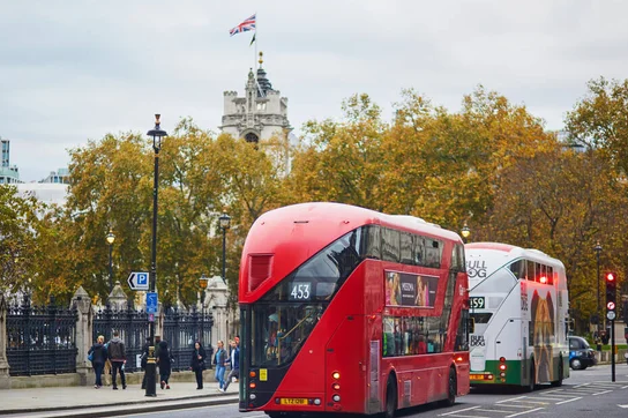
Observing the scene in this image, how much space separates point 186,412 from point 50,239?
1595 inches

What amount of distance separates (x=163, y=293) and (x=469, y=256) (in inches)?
1869

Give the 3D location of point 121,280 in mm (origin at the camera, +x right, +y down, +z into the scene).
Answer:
(-12977, 4793, 76590)

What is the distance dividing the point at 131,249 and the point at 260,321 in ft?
189

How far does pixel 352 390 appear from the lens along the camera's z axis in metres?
20.4

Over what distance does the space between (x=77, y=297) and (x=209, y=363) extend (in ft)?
30.6

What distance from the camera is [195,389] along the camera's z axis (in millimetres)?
34974

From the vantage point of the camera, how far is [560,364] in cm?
3669

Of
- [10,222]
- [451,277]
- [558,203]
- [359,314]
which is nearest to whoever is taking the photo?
[359,314]

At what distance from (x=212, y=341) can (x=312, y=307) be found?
71.8 feet

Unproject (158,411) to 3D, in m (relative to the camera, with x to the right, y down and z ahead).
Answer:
(-3.63, 4.74, 26.50)

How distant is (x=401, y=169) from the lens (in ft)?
227

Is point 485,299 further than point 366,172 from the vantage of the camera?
No

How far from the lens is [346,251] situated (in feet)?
67.8

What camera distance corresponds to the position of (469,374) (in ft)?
94.9

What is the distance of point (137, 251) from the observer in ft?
253

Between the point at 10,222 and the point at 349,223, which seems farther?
the point at 10,222

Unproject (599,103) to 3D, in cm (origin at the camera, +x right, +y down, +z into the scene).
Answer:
(1921, -710, 7653)

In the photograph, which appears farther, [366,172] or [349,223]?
[366,172]

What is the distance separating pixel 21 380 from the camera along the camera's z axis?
30.6 meters

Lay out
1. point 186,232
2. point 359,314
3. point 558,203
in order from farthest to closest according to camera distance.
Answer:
point 186,232, point 558,203, point 359,314

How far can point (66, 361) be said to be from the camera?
33089 millimetres

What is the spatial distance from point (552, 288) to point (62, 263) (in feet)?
156
